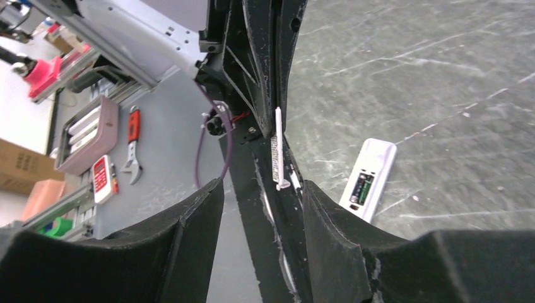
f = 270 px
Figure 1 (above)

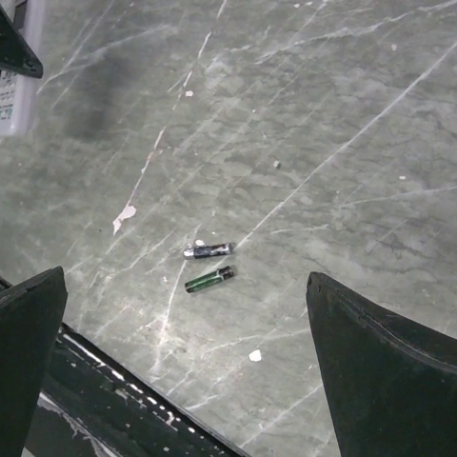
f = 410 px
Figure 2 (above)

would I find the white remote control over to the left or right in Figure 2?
left

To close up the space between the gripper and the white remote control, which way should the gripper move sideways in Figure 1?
right

